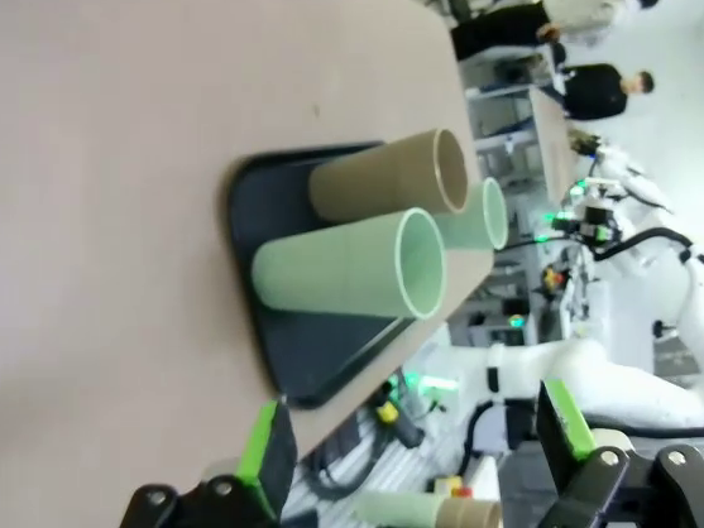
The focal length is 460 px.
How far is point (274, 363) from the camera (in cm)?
41.8
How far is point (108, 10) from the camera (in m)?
0.298
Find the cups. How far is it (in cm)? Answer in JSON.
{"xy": [344, 269], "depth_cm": 35.3}
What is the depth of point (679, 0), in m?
3.258
